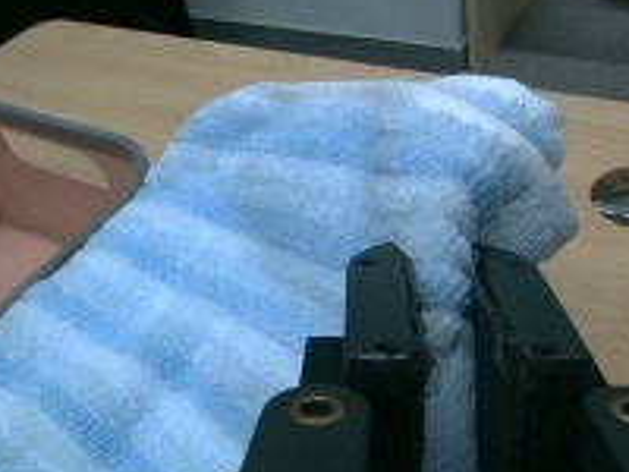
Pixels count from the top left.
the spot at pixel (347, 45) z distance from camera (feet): 5.3
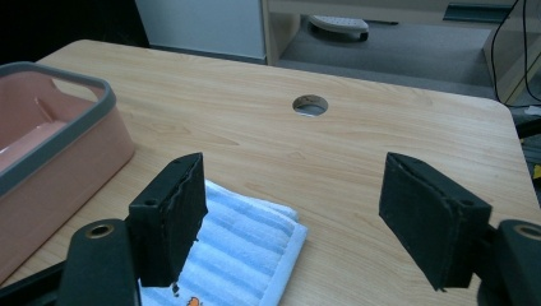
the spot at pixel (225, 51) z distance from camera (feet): 5.1
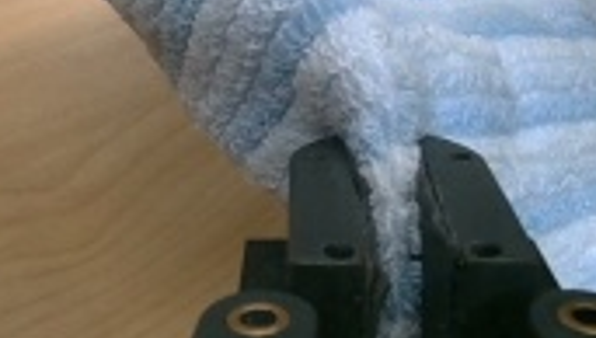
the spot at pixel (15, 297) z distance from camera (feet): 0.7
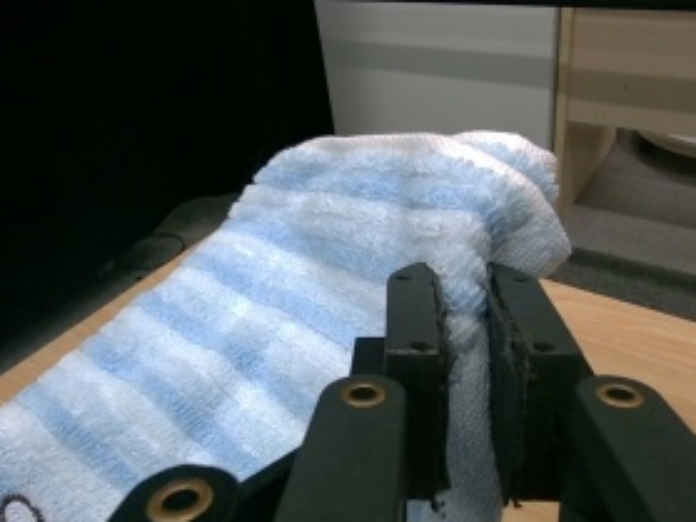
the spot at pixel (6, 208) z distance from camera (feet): 4.3
